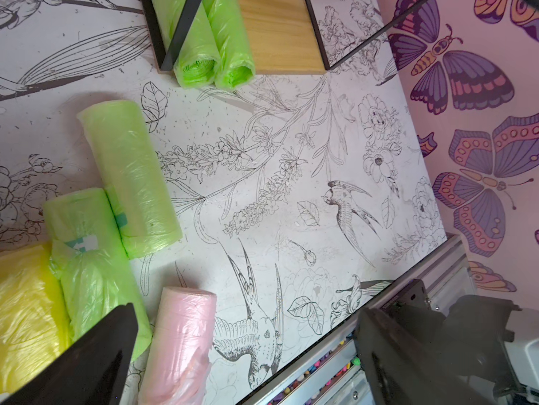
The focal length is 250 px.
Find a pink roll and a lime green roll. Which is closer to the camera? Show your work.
Pink roll: pixel (176, 372), depth: about 20.1 cm
Lime green roll: pixel (193, 74), depth: about 27.7 cm
Depths: 20.1 < 27.7
Closer to the camera: pink roll
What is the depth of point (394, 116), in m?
0.531
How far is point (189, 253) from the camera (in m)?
0.271
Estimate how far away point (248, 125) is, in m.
0.340
